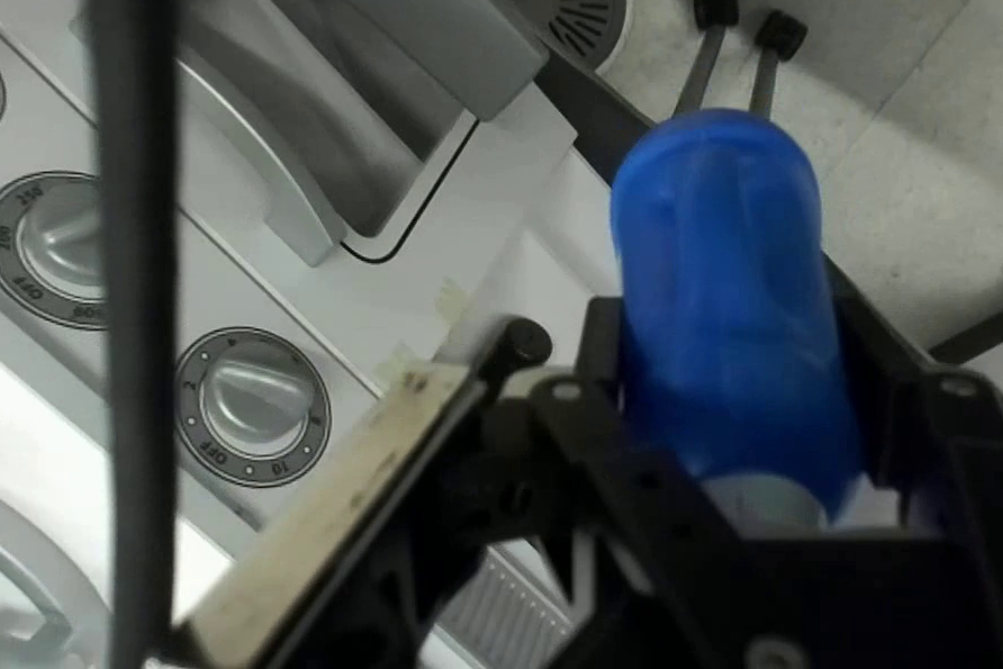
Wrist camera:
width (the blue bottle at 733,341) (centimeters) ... 3.8
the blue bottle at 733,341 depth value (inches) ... 5.3
